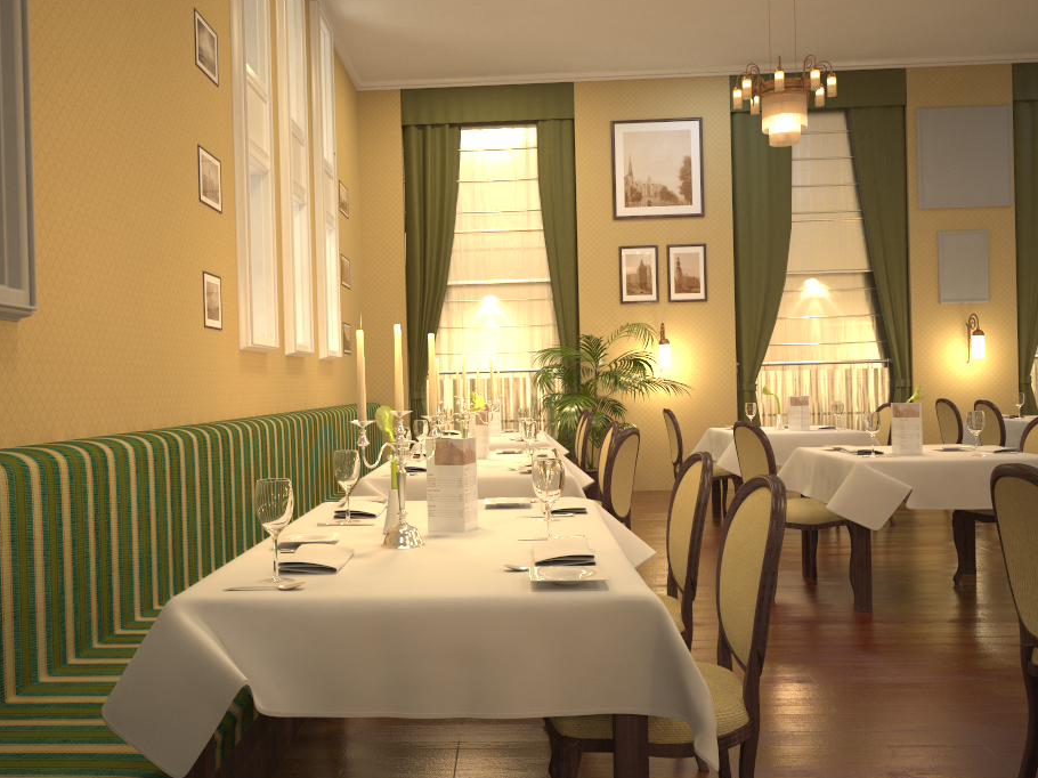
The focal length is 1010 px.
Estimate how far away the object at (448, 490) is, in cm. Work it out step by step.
Edges: (450, 437), (452, 532)
True size ~ 28.1 cm
Apparent size = sqrt((452 - 450)**2 + (532 - 437)**2) = 95 px
Distance from the camera = focal length * true size / apparent size = 1010 * 28.1 / 95 = 298.7 cm
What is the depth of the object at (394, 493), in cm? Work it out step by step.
Edges: (384, 406), (390, 528)
True size ~ 36.6 cm
Apparent size = sqrt((390 - 384)**2 + (528 - 406)**2) = 122 px
Distance from the camera = focal length * true size / apparent size = 1010 * 36.6 / 122 = 303.0 cm
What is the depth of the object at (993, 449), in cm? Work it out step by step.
Edges: (975, 449), (1019, 449)
True size ~ 23.5 cm
Apparent size = 1019 - 975 = 44 px
Distance from the camera = focal length * true size / apparent size = 1010 * 23.5 / 44 = 539.4 cm
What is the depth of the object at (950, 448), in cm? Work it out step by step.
Edges: (933, 448), (972, 447)
True size ~ 21.7 cm
Apparent size = sqrt((972 - 933)**2 + (448 - 447)**2) = 39 px
Distance from the camera = focal length * true size / apparent size = 1010 * 21.7 / 39 = 562.0 cm
